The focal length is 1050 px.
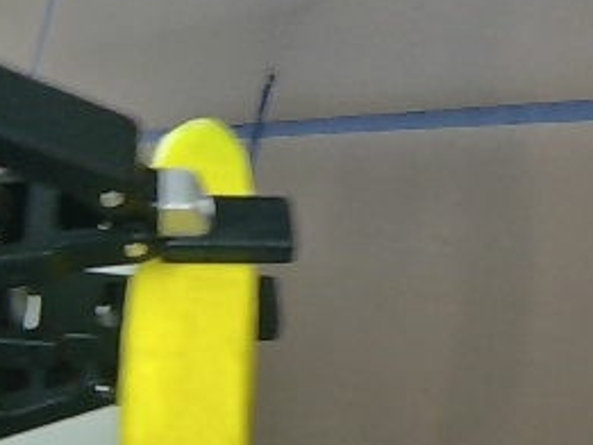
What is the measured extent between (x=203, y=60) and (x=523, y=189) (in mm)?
333

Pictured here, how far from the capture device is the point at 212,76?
2.395 feet

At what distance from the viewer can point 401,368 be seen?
1.689 feet

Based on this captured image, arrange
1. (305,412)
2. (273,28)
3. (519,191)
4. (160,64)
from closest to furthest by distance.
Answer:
1. (519,191)
2. (305,412)
3. (273,28)
4. (160,64)

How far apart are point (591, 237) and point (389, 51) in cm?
18.9

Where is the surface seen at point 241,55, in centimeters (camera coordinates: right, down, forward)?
(-3.6, -11.2, 70.6)

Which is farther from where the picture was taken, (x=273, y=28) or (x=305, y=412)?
(x=273, y=28)

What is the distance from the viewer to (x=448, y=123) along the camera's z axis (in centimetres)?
52.5

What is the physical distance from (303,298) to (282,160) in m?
0.09

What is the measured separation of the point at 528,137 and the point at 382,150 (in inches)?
4.11

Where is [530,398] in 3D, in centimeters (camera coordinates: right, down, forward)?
(10.0, 7.6, 44.5)

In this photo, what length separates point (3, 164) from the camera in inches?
10.55

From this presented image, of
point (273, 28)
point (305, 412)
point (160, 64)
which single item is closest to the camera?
point (305, 412)

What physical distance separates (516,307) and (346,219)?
0.14 m

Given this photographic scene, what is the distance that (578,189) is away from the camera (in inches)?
17.65

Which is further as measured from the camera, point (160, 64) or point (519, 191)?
point (160, 64)

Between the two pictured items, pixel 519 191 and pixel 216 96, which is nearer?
pixel 519 191

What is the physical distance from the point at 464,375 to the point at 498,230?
6.9 cm

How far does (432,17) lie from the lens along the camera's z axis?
0.56m

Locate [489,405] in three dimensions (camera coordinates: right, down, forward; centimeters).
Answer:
(8.6, 8.1, 46.3)

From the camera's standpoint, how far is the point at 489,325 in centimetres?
47.3

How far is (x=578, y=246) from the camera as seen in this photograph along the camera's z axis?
442 millimetres

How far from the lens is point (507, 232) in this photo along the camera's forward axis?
0.48 m
